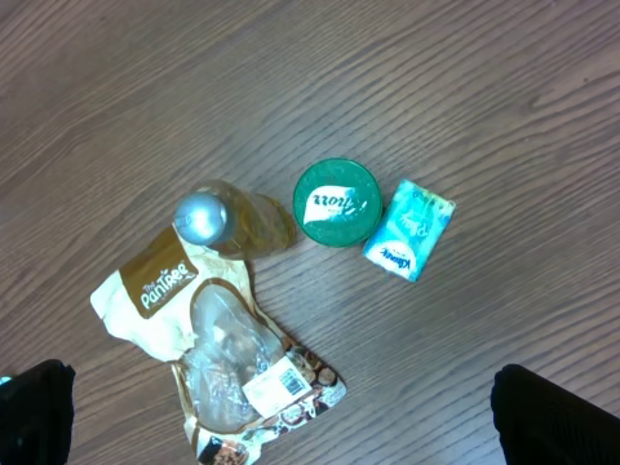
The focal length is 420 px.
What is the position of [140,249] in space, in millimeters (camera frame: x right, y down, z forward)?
(-172, 18, 417)

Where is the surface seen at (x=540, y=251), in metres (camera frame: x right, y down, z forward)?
(0.197, 0.016, 0.365)

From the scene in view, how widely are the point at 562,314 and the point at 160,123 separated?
1.344 ft

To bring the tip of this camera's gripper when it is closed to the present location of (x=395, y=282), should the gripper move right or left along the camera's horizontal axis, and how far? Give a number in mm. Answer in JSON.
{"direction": "right", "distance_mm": 81}

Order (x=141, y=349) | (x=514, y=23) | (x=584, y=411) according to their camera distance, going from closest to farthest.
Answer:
(x=584, y=411) → (x=514, y=23) → (x=141, y=349)

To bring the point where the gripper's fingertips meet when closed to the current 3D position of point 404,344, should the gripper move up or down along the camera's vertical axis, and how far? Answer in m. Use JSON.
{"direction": "down", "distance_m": 0.066}

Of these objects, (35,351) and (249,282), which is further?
(35,351)

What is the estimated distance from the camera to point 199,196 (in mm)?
236

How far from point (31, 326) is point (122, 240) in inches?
5.55

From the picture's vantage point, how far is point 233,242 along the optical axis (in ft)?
0.847

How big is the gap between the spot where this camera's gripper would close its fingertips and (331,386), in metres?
0.299

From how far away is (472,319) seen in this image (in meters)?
0.372

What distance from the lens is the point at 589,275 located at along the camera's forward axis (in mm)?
359

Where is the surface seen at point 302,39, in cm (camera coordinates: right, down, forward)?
(-0.7, -18.3, 39.5)

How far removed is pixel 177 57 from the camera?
16.27 inches

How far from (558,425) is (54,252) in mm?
475

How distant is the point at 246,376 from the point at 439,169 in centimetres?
25.1

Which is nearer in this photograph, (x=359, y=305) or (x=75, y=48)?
(x=359, y=305)

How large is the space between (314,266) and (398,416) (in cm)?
15.4

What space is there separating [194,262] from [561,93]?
13.71 inches

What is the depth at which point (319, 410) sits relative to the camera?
0.373m

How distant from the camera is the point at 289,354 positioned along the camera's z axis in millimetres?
363

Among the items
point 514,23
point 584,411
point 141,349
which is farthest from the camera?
point 141,349

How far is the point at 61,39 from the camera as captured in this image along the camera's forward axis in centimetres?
43.2

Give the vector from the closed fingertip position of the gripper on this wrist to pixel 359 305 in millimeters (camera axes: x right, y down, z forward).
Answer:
(49, 32, 291)

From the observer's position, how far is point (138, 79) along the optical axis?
1.375ft

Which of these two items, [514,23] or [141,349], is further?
[141,349]
